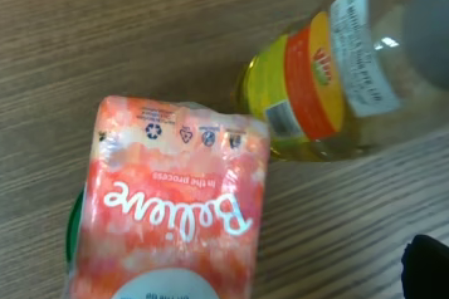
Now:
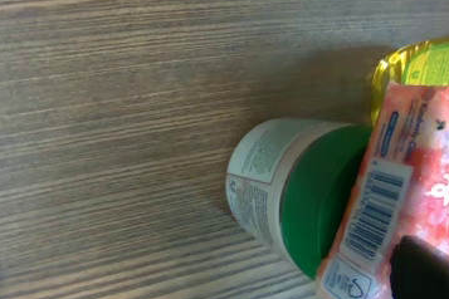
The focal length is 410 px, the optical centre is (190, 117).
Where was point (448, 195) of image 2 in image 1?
[126, 202]
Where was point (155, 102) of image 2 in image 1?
[10, 164]
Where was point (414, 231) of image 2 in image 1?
[93, 244]
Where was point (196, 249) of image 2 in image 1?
hidden
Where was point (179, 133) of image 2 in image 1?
[38, 188]
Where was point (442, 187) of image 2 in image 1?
[115, 195]
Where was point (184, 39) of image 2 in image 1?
[28, 102]
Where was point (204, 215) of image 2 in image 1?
hidden
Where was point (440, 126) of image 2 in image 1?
[102, 137]
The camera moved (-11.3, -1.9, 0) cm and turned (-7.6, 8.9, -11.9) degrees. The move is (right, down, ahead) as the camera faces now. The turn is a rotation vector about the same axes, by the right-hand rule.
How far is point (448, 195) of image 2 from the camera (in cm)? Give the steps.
In image 1: (126, 202)
Lens distortion: small
With the camera's turn undone = (126, 202) rotated by (7.6, -8.9, 11.9) degrees = (49, 127)
Shift in x = 49 − 448 = -399 px
Pixels from centre = 49 − 190 = -141 px
Depth = (focal length × move right − pixels from centre × move ahead) / shift = (410 × (-11.3) − (-141) × 0) / (-399) = (-4633 − 0) / (-399) = -4633 / (-399) = 11.6 cm
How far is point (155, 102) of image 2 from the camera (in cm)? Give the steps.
In image 1: (10, 164)
Lens distortion: small
With the camera's turn undone = (10, 164) rotated by (7.6, -8.9, 11.9) degrees = (-72, 63)
Shift in x = -72 − 155 = -227 px
Pixels from centre = -72 − 190 = -262 px
Depth = (focal length × move right − pixels from centre × move ahead) / shift = (410 × (-11.3) − (-262) × 0) / (-227) = (-4633 − 0) / (-227) = -4633 / (-227) = 20.4 cm
